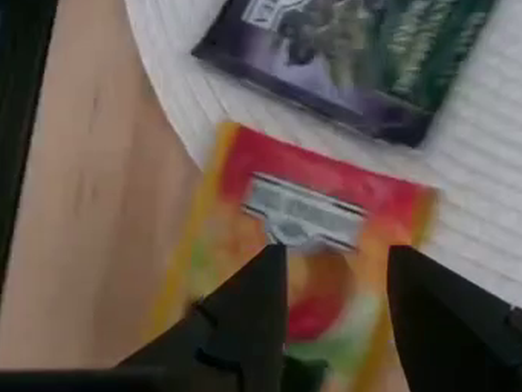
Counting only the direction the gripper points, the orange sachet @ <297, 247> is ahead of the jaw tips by 2.2 centimeters.
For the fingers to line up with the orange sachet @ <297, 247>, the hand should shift 1.0 centimeters to the left.
